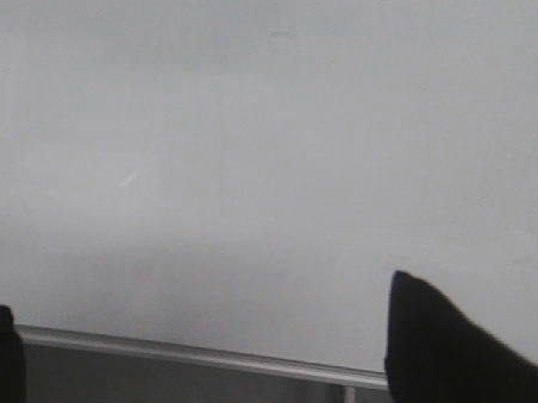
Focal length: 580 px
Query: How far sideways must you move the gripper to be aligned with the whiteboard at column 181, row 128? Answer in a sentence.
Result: I need to move sideways to line up with the whiteboard at column 181, row 128, and the move is 1.4 centimeters to the left.
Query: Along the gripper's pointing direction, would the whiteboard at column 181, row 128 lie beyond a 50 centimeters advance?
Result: No.
